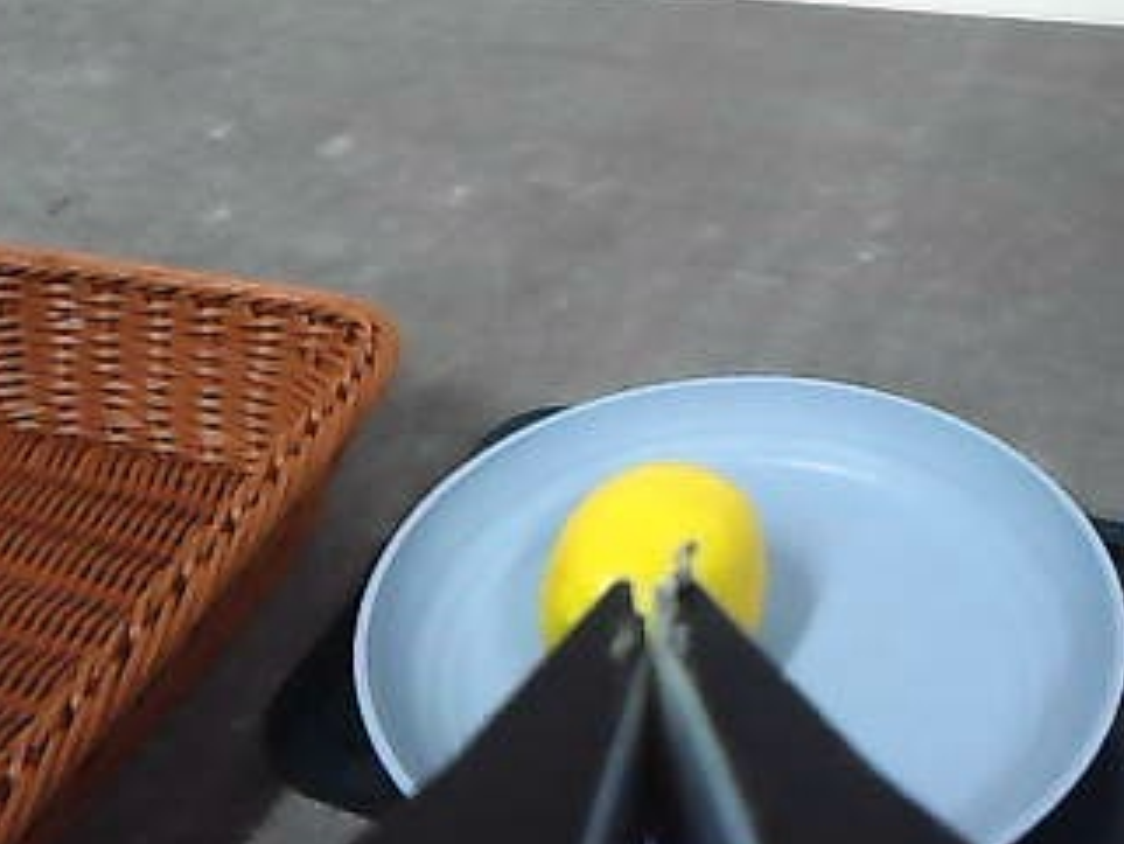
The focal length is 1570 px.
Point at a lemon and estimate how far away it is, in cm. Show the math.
Pixel: (667, 516)
Edges: (550, 556), (760, 542)
Size in pixels = sqrt((760 - 550)**2 + (556 - 542)**2) = 210 px
True size ~ 5.4 cm
Depth = focal length * true size / size in pixels = 1570 * 5.4 / 210 = 40.4 cm
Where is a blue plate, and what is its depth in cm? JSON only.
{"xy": [947, 618], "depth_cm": 42.2}
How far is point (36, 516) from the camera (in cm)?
49.6
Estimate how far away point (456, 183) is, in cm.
66.9
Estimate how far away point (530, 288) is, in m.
0.597
